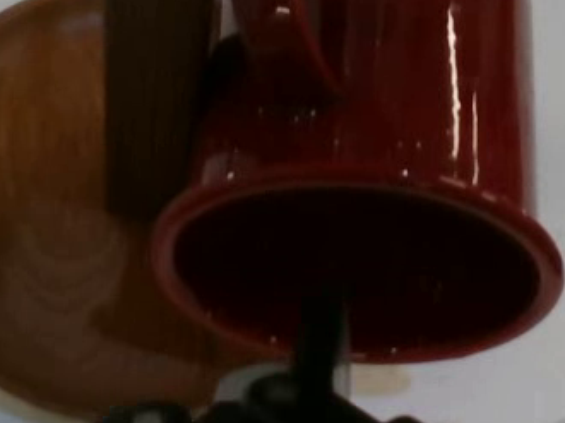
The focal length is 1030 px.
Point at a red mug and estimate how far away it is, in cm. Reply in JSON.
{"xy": [362, 156], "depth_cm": 21.6}
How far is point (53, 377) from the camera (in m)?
0.300
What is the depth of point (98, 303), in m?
0.312
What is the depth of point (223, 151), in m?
0.229
